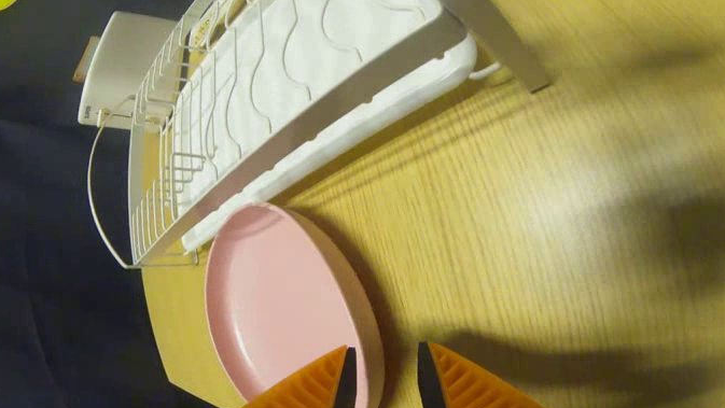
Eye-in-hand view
What's the depth of pixel <426, 264> in this frame?
Answer: 16.8 centimeters
As seen in the photo, which lies farther from the camera: the dish rack seen at <287, 89> or the wooden tabletop seen at <599, 219>?
Answer: the dish rack
Who is nearer to the camera, pixel <668, 112> or pixel <323, 4>?
Answer: pixel <668, 112>
Estimate depth: pixel <601, 225>.
Answer: 11.3 centimeters
How far from the camera would you say pixel <464, 1> is?
Answer: 7.2 centimeters
Which is further into the scene, pixel <660, 194> or pixel <499, 89>?
Answer: pixel <499, 89>
